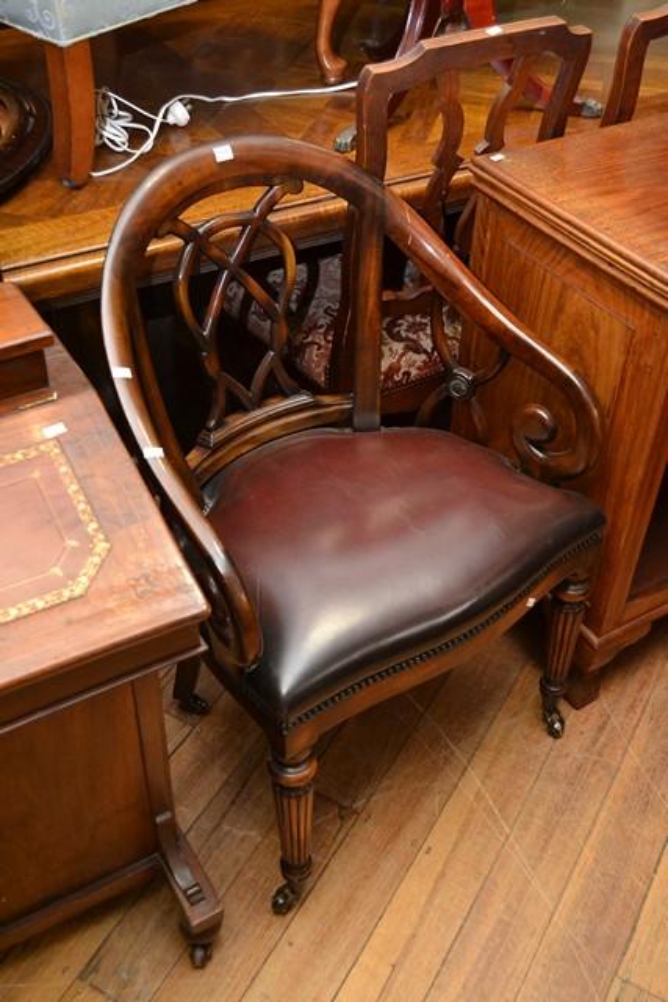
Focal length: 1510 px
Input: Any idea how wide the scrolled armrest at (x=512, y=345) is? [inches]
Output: 2.1
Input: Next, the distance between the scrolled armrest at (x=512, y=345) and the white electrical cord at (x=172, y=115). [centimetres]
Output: 96.8
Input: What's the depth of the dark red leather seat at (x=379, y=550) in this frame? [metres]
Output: 2.133
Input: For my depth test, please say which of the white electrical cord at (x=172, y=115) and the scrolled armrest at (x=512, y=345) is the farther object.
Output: white electrical cord
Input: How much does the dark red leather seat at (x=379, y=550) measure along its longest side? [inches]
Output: 19.6
